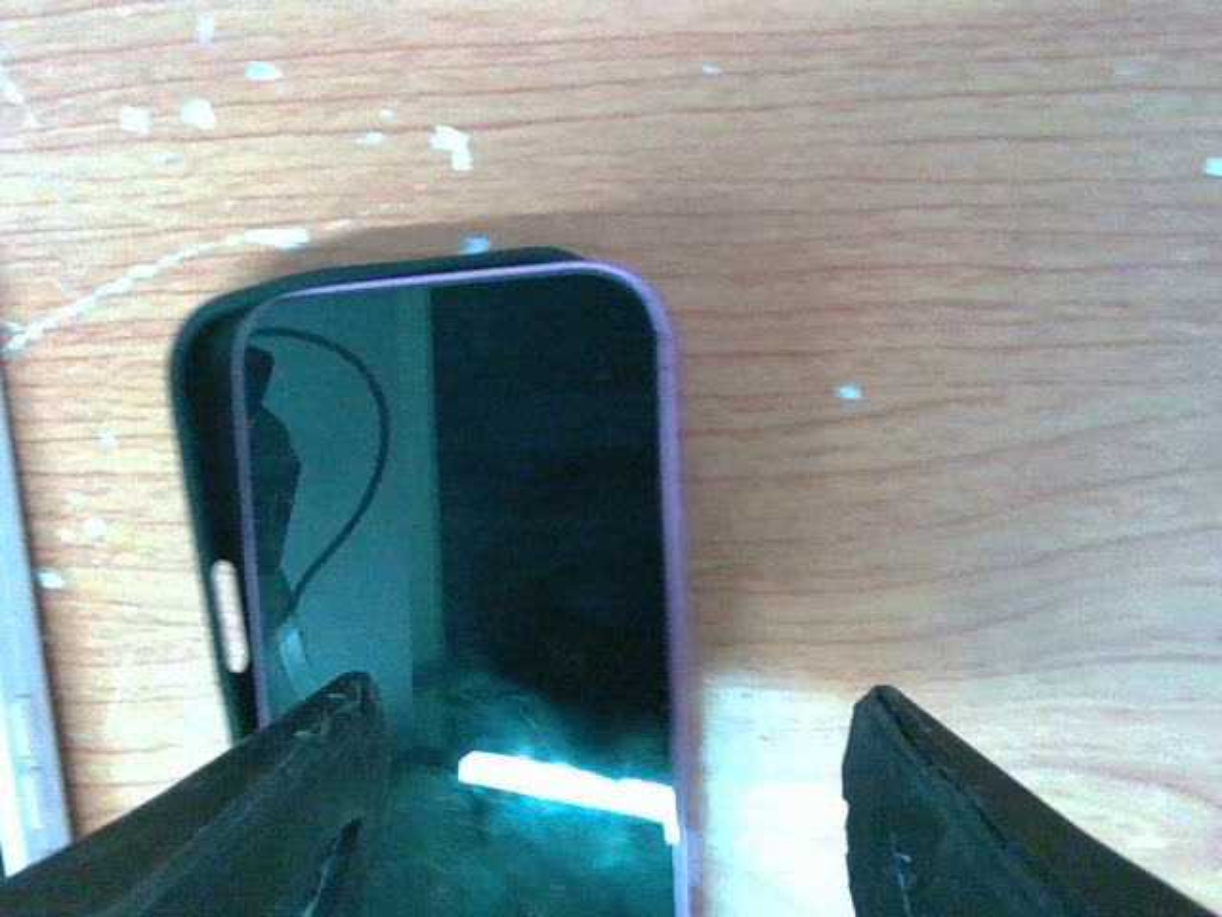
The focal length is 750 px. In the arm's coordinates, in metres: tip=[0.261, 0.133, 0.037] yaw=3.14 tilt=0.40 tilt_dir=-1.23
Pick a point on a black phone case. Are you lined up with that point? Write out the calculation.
Black phone case: at (201, 402)
Spot straight below the gripper: (640, 653)
Gap right in the picture ~ -0.070 m
Gap up in the picture ~ 0.039 m
Picture right, in the arm's axes = (cos(yaw), sin(yaw)) = (cos(3.14), sin(3.14)) = (-1.000, 0.002)
Picture up, in the arm's axes = (-sin(yaw), cos(yaw)) = (-0.002, -1.000)
Move = gap right * picture right + gap up * picture up = -0.070 * (-1.000, 0.002) + 0.039 * (-0.002, -1.000) = (0.070, -0.039) m
Goal = tip + move = (0.261, 0.133) + (0.070, -0.039) = (0.331, 0.094) m
Distance to move = sqrt(0.070**2 + (-0.039)**2) = 0.080 m
Lined up (within 0.02 m)? 0.080 >= 0.02, so no
